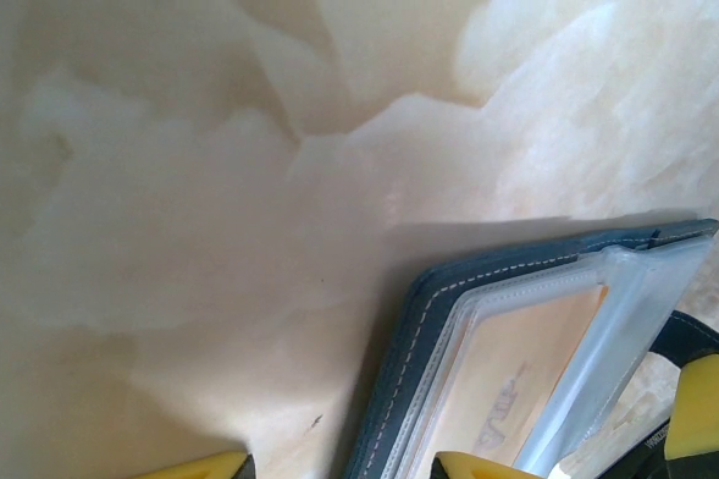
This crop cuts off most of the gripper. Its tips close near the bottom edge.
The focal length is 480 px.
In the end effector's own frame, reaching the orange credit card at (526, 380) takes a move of 47 mm right, 1 mm up and 30 mm forward.
